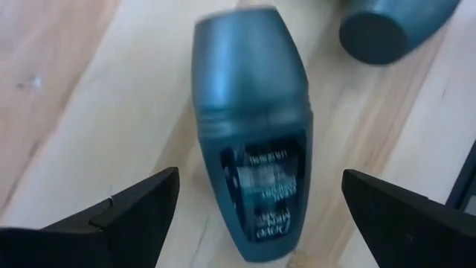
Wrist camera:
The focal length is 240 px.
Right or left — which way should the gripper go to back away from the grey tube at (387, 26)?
Left.
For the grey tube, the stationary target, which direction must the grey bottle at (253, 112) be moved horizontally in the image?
Right.
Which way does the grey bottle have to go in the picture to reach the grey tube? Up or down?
Up.
